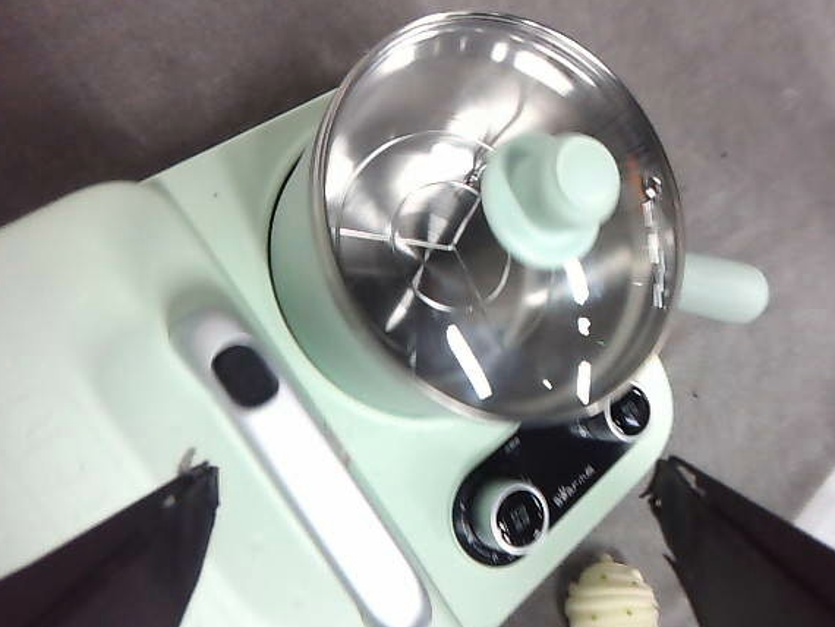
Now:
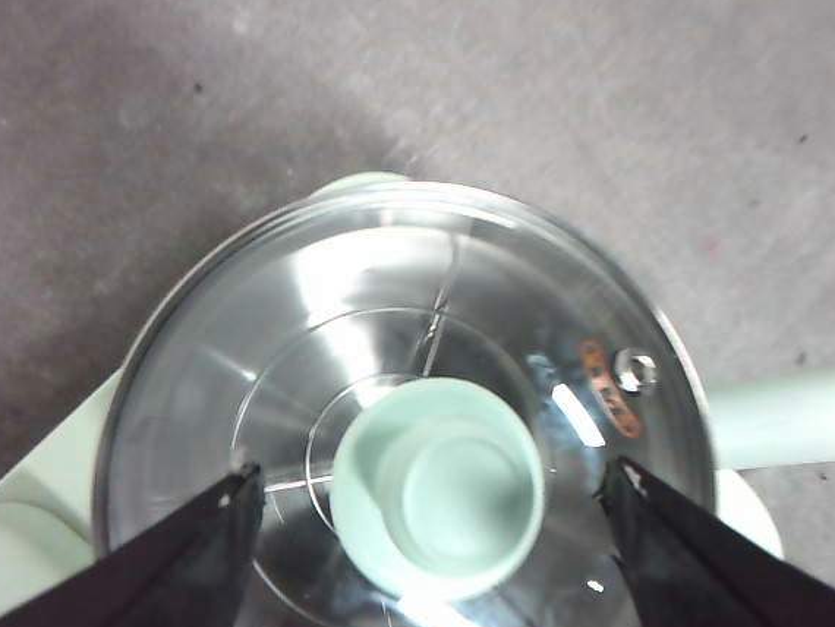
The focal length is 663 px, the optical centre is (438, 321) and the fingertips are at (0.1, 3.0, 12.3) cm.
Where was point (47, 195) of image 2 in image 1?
[174, 3]
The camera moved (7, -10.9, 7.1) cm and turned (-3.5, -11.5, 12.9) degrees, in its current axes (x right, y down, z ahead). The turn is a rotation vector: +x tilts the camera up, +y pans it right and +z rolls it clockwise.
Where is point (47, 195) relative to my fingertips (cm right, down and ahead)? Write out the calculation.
Match in image 1: (174, 3)
Lens distortion: small
Without the rotation = (174, 3) rotated by (3.5, 11.5, -12.9) degrees = (248, 26)
Shift in x = 248 - 47 = 201 px
Pixels from centre = 248 - 438 = -190 px
Depth = (focal length * move right - pixels from centre * move ahead) / shift = (663 * 7 - (-190) * 7.1) / 201 = (4641 - (-1349)) / 201 = 5990 / 201 = 29.8 cm
Right of the camera ≈ -17.4 cm
Down from the camera ≈ -5.6 cm
Offset = (right, down, depth) - fingertips = (-17.4, -5.6, 29.8) - (0.1, 3.0, 12.3) = (-17.5, -8.6, 17.5) cm
Between the fingers? no
